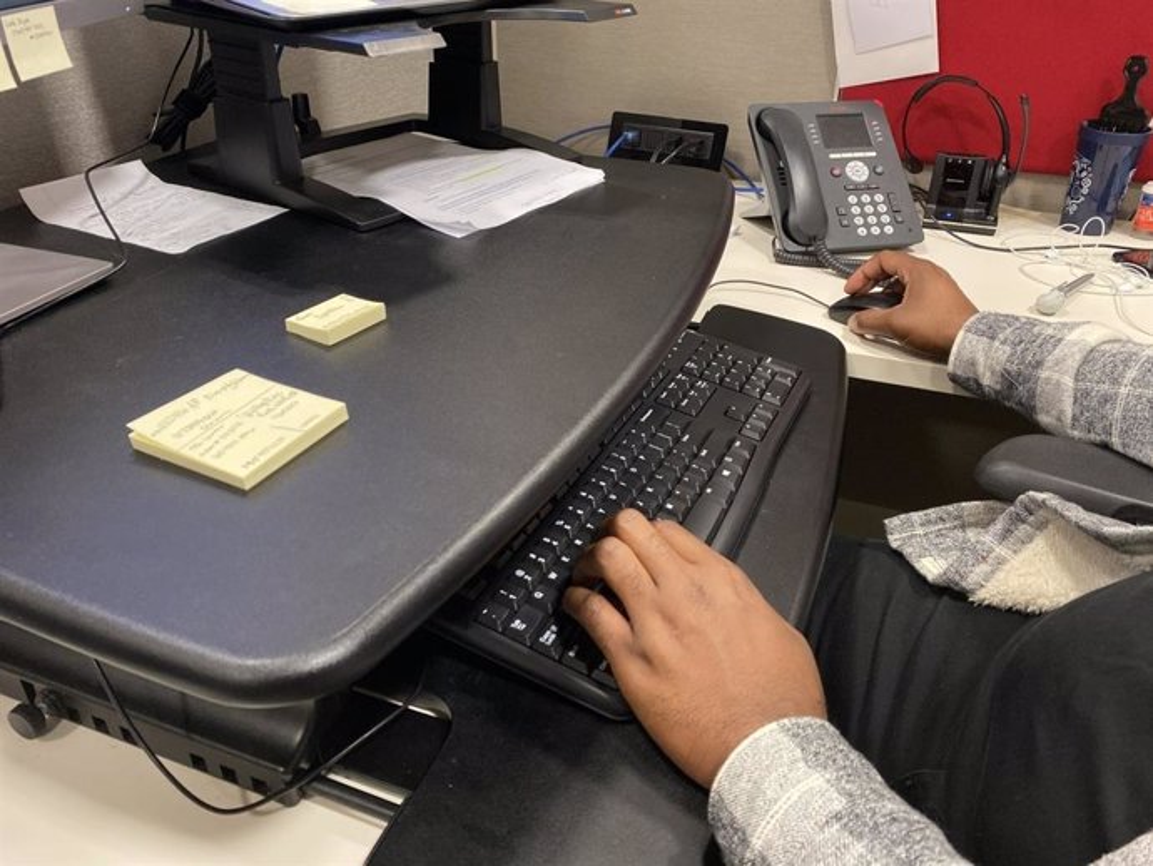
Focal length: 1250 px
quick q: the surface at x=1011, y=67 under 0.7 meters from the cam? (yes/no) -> No.
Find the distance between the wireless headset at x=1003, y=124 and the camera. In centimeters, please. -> 155 centimeters.
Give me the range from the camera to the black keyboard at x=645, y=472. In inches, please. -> 38 inches.
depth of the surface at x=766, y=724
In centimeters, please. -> 83 centimeters.
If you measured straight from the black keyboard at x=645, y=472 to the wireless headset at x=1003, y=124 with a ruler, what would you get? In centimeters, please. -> 85 centimeters.
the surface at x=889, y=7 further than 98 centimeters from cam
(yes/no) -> Yes.
